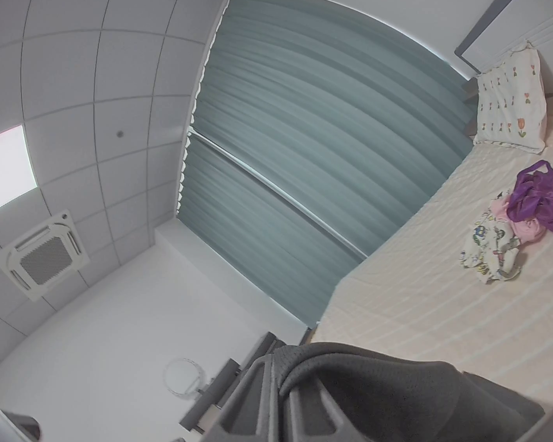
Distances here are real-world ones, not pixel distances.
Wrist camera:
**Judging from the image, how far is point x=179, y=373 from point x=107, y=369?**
96 cm

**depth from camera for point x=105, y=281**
238 cm

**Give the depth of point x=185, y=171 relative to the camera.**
279 cm

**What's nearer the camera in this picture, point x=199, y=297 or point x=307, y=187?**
point x=307, y=187

